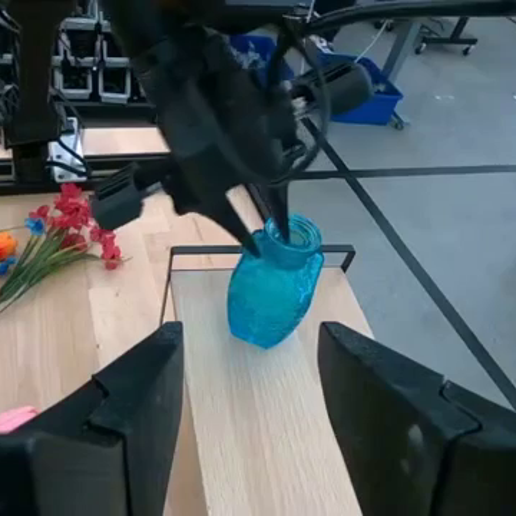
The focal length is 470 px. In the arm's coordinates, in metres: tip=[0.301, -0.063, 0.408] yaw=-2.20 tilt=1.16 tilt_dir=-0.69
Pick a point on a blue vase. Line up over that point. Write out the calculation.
Blue vase: pixel (273, 293)
Where the gripper would land: below the image
Gap right in the image: about 0.069 m
Gap up in the image: about 0.184 m
Image right, in the arm's axes = (cos(yaw), sin(yaw)) = (cos(-2.20), sin(-2.20)) = (-0.589, -0.808)
Image up, in the arm's axes = (-sin(yaw), cos(yaw)) = (0.808, -0.589)
Move = gap right * image right + gap up * image up = 0.069 * (-0.589, -0.808) + 0.184 * (0.808, -0.589) = (0.108, -0.164) m
New position = tip + move = (0.301, -0.063) + (0.108, -0.164) = (0.409, -0.227) m
Length of the move = sqrt(0.108^2 + (-0.164)^2) = 0.196 m
Lined up before the move (within 0.02 m)? 0.196 >= 0.02, so no
